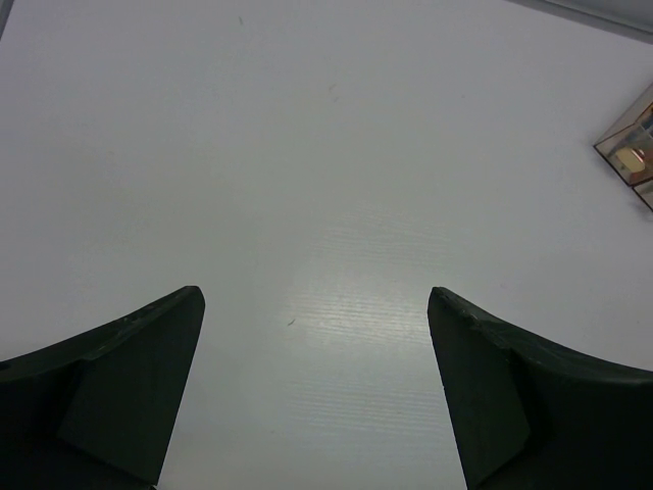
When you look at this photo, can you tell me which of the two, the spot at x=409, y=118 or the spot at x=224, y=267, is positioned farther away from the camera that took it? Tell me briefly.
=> The spot at x=409, y=118 is the more distant one.
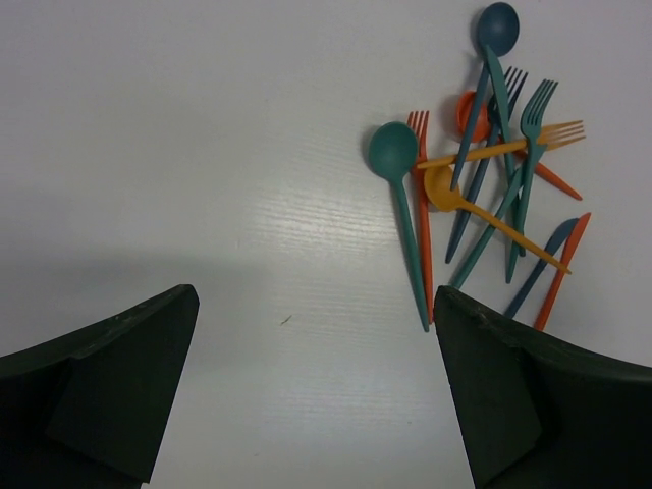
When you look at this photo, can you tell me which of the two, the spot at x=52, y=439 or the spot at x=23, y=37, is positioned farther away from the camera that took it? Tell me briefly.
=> The spot at x=23, y=37 is the more distant one.
